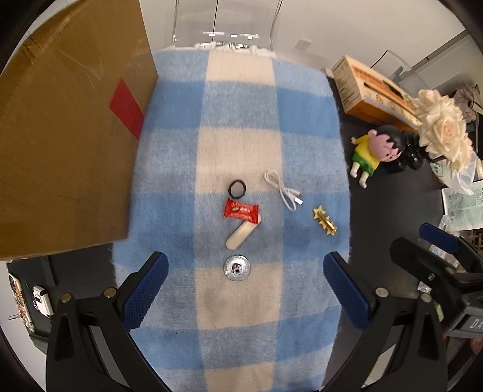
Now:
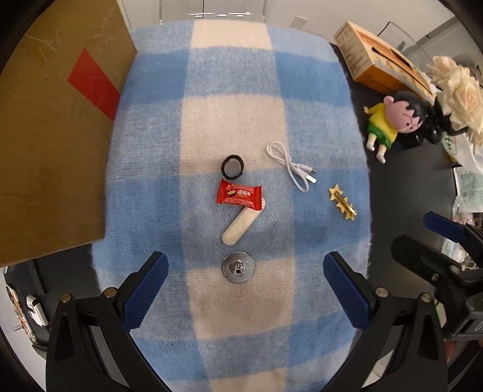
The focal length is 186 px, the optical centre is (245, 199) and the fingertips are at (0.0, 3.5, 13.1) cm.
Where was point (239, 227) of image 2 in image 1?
[239, 236]
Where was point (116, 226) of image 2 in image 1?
[139, 230]
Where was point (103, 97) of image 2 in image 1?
[132, 120]
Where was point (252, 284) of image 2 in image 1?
[247, 282]
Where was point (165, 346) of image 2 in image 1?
[170, 335]
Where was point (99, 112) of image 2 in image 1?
[129, 133]
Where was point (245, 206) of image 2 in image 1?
[245, 220]
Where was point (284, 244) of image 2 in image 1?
[275, 252]
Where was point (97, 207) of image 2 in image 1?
[123, 212]
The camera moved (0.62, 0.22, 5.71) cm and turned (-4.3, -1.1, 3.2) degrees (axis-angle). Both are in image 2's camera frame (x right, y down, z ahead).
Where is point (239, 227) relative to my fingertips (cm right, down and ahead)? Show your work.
In image 1: (239, 236)
Lens distortion: small
Corrected for the turn = (239, 236) rotated by (4.3, 1.1, -3.2) degrees = (244, 222)
Shift in x = 244 - 239 = 5 px, too small to triangulate
Depth: about 19.5 cm
Right of the camera: about -0.7 cm
Down from the camera: about 3.1 cm
From the fingertips = (right, down, depth) - fingertips = (-0.7, 3.1, 19.5) - (0.0, 3.5, 13.1) = (-0.7, -0.4, 6.4) cm
Between the fingers? no
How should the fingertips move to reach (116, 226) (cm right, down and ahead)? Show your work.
In image 1: (139, 230)
Lens distortion: too large to triangulate
Depth: about 17.5 cm
Right of the camera: about -14.9 cm
Down from the camera: about 3.2 cm
From the fingertips = (right, down, depth) - fingertips = (-14.9, 3.2, 17.5) - (0.0, 3.5, 13.1) = (-14.9, -0.3, 4.4) cm
Between the fingers? no
